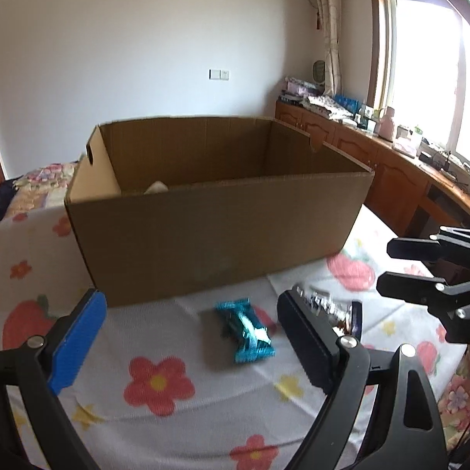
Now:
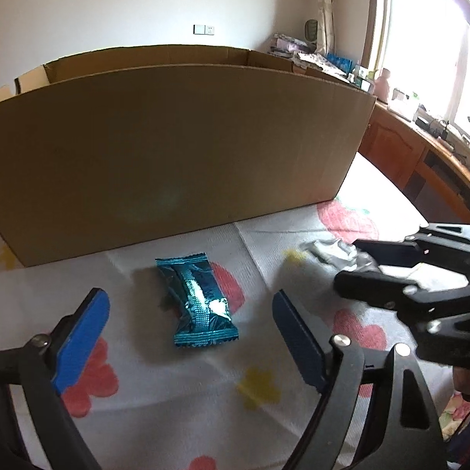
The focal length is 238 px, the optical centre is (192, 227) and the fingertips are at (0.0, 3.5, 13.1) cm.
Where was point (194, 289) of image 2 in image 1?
[246, 323]
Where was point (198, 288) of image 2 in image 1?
[249, 322]
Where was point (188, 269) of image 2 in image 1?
[239, 310]
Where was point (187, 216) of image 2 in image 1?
[236, 273]
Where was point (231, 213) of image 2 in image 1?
[264, 269]
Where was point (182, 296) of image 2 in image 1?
[238, 328]
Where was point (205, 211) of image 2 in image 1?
[248, 269]
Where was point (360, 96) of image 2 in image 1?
[361, 179]
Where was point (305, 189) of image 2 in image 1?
[318, 248]
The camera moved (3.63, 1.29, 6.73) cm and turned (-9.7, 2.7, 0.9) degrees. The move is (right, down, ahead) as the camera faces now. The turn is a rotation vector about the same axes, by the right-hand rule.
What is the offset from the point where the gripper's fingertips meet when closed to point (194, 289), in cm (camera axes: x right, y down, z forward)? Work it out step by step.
Same point in image 1: (246, 323)
Lens distortion: too large to triangulate
Depth ≈ 13.1 cm
Right of the camera = (x − centre x) × depth ÷ focal length = (194 − 192) × 13.1 ÷ 238 = 0.1 cm
Down from the camera = (y − centre y) × depth ÷ focal length = (289 − 227) × 13.1 ÷ 238 = 3.4 cm
From the fingertips = (right, down, depth) − fingertips = (0.1, 3.4, 13.1) − (0.0, 3.5, 13.1) = (0.1, -0.1, 0.0) cm
Is that point where the fingertips would close? yes
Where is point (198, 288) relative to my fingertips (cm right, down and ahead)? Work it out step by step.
Same point in image 1: (249, 322)
Lens distortion: too large to triangulate
Depth ≈ 13.3 cm
Right of the camera = (x − centre x) × depth ÷ focal length = (198 − 192) × 13.3 ÷ 238 = 0.3 cm
Down from the camera = (y − centre y) × depth ÷ focal length = (288 − 227) × 13.3 ÷ 238 = 3.4 cm
From the fingertips = (right, down, depth) − fingertips = (0.3, 3.4, 13.3) − (0.0, 3.5, 13.1) = (0.3, -0.1, 0.2) cm
Is that point where the fingertips would close? yes
